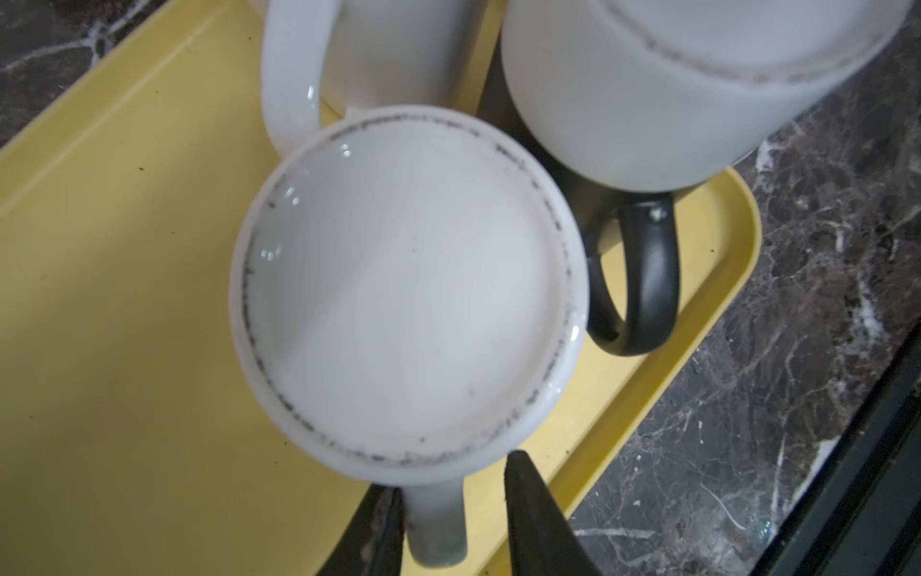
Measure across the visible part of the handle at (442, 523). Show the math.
True size ≈ 1.4 cm
Endpoints: (406, 528), (464, 521)
Size in the image = √((464 - 406)² + (528 - 521)²) = 58 px
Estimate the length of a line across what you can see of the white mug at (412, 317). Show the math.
True size ≈ 7.5 cm
Endpoints: (245, 218), (555, 403)
Size in the image = √((555 - 245)² + (403 - 218)²) = 361 px
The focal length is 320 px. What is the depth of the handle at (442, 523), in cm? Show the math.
Depth = focal length × true size / size in the image = 320 × 1.4 / 58 = 7.7 cm
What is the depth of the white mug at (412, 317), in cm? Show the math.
Depth = focal length × true size / size in the image = 320 × 7.5 / 361 = 6.6 cm
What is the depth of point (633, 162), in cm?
7.3
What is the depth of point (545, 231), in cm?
7.1
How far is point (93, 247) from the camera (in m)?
0.145
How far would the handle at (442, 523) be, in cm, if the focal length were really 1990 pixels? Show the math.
Depth = focal length × true size / size in the image = 1990 × 1.4 / 58 = 48.0 cm
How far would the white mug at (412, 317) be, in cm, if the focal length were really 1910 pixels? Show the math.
Depth = focal length × true size / size in the image = 1910 × 7.5 / 361 = 39.7 cm
